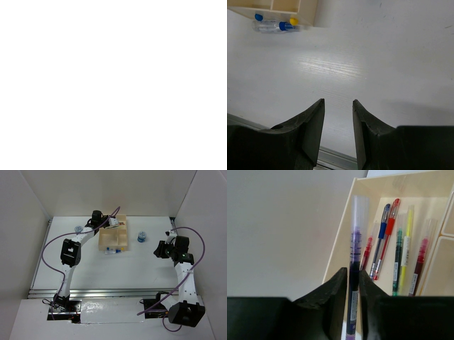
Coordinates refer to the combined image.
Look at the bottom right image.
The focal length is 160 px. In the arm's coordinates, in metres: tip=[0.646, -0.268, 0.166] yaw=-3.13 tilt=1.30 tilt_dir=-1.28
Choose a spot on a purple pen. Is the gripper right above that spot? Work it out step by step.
Purple pen: pixel (354, 263)
Spot straight below the gripper: (415, 285)
Gap right in the picture: about 0.014 m, ignoring height (the point only appears left of the landing spot because of the viewpoint)
Gap up in the picture: about 0.005 m
Picture right, in the arm's axes = (cos(yaw), sin(yaw)) = (cos(-3.13), sin(-3.13)) = (-1.000, -0.012)
Picture up, in the arm's axes = (-sin(yaw), cos(yaw)) = (0.012, -1.000)
Move = gap right * picture right + gap up * picture up = 0.014 * (-1.000, -0.012) + 0.005 * (0.012, -1.000) = (-0.014, -0.005) m
Goal = tip + move = (0.646, -0.268) + (-0.014, -0.005) = (0.632, -0.273) m
Length of the move = sqrt((-0.014)^2 + (-0.005)^2) = 0.015 m
Lined up (within 0.02 m)? 0.015 < 0.02, so yes
